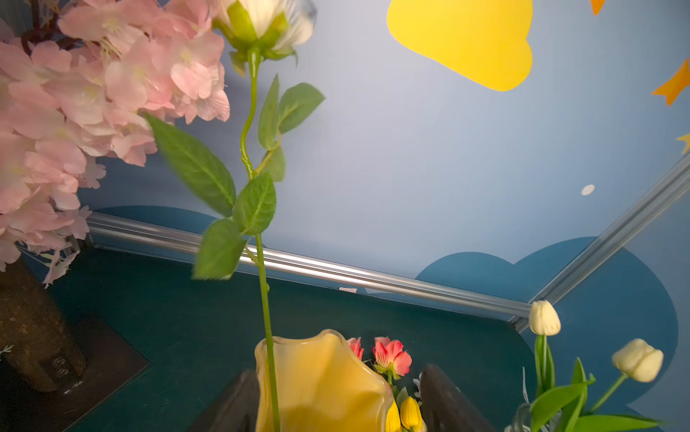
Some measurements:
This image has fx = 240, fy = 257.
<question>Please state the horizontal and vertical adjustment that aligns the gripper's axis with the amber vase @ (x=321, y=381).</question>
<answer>Shift 19 millimetres left and 143 millimetres down.</answer>
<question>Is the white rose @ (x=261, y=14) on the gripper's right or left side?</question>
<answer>Going by the photo, left.</answer>
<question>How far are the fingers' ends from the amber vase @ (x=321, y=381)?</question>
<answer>It's 168 millimetres.</answer>
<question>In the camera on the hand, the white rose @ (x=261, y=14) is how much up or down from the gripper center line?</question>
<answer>Just 133 millimetres up.</answer>
